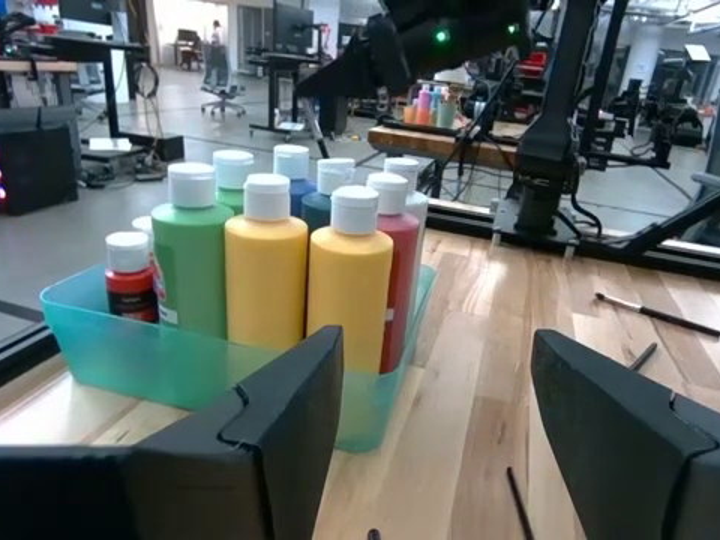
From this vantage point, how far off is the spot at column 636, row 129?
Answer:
About 301.5 cm
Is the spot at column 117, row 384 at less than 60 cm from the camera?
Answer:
Yes
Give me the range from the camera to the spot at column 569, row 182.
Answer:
About 69.9 cm
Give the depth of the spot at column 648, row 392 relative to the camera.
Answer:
About 7.0 cm
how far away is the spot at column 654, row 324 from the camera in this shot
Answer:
About 54.0 cm
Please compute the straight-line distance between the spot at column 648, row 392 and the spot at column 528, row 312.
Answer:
About 49.9 cm
